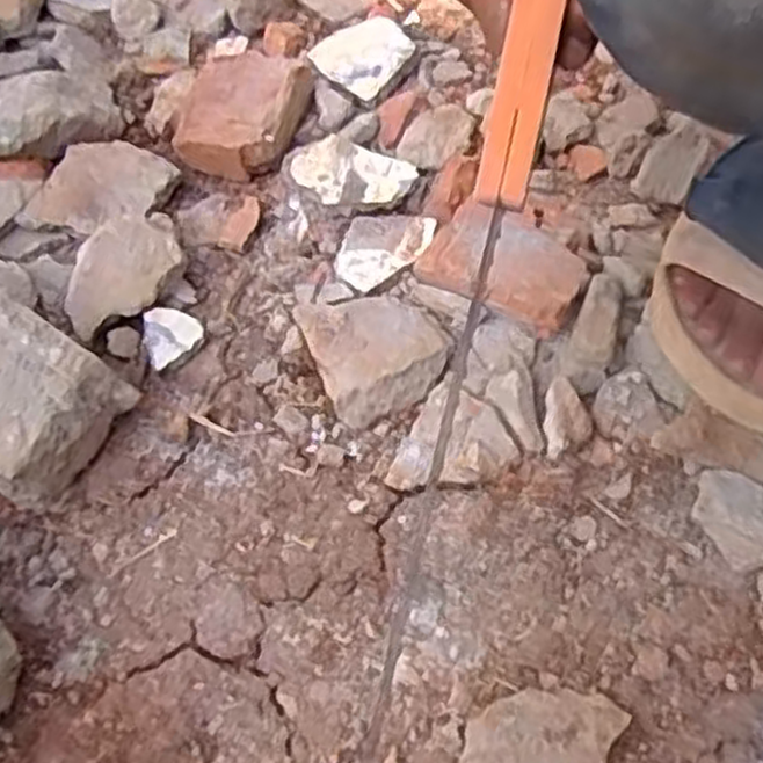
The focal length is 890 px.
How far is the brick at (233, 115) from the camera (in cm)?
69.6
